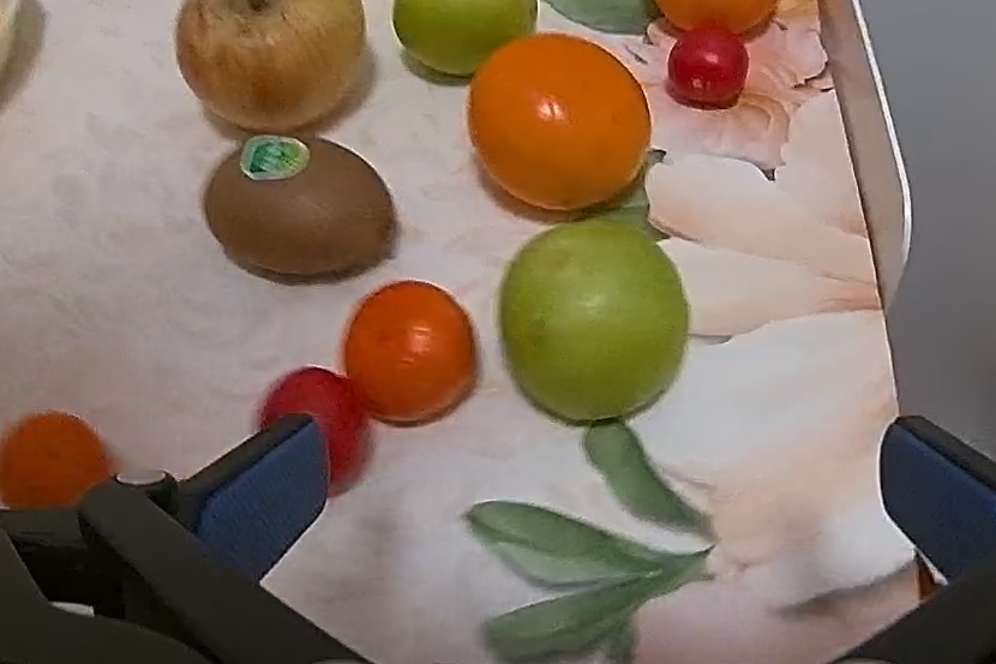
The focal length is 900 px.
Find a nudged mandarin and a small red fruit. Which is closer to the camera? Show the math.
Nudged mandarin: at (556, 115), depth: about 27.8 cm
Small red fruit: at (316, 393), depth: about 22.3 cm
Comparison: 22.3 < 27.8
Answer: small red fruit
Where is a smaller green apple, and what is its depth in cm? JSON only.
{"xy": [462, 3], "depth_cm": 32.6}
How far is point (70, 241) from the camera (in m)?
0.293
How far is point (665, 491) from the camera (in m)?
0.233
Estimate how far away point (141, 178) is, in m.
0.316
